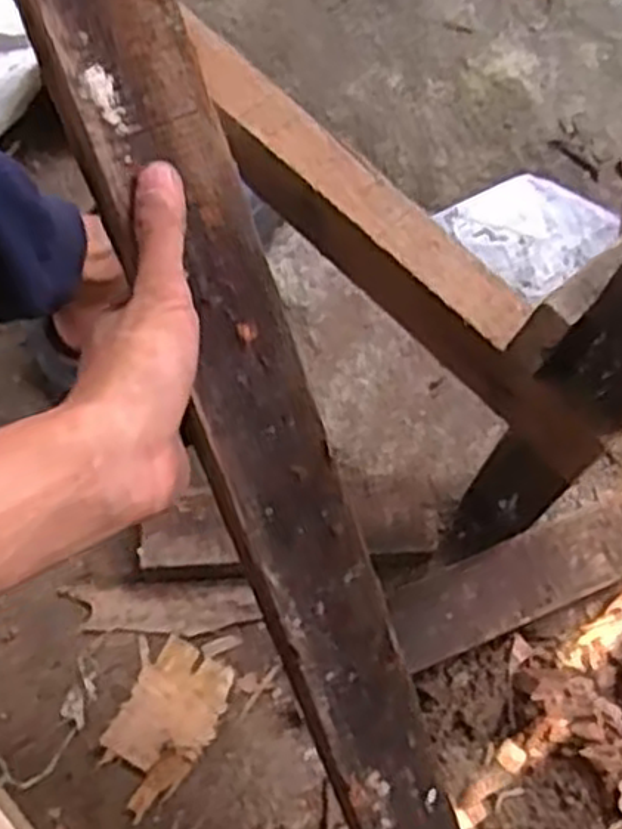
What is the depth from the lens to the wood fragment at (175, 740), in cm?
74.9
